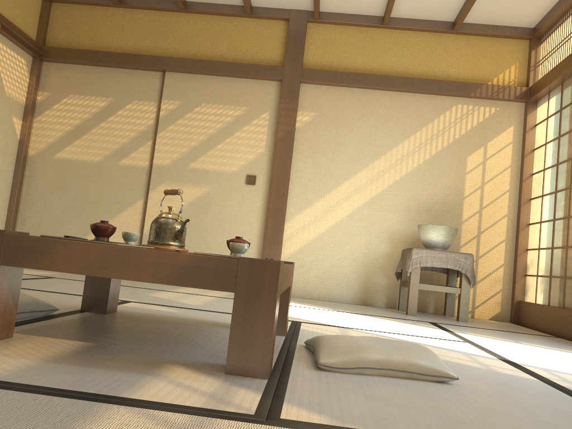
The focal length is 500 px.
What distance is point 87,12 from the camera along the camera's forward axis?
214 inches

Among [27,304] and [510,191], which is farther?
[510,191]

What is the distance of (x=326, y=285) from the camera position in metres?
5.00

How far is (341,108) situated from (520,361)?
3.39 metres

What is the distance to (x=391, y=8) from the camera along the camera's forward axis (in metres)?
4.82

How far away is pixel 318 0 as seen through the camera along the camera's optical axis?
4.84 meters

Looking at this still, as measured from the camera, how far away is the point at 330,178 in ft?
16.8

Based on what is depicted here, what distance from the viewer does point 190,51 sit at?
5.33 meters

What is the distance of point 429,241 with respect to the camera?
14.7 ft

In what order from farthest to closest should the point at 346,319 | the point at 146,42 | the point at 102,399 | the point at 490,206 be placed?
the point at 146,42
the point at 490,206
the point at 346,319
the point at 102,399

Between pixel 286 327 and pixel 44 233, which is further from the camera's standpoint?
pixel 44 233

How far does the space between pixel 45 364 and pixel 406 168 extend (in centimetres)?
427

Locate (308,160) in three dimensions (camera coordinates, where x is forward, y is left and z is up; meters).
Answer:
(5.14, -0.23, 0.56)

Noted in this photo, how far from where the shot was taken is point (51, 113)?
17.7 ft

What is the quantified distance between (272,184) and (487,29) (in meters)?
2.73

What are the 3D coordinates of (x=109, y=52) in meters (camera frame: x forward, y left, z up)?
(5.31, 1.89, 1.73)

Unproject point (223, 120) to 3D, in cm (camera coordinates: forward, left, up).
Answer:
(524, 66, 99)

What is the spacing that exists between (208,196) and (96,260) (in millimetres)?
3667

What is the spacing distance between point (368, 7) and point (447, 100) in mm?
1243

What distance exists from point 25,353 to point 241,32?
455 centimetres

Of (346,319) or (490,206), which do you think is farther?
(490,206)

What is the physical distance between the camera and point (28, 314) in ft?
6.72

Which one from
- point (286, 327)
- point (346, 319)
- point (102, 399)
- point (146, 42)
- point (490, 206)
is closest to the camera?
point (102, 399)
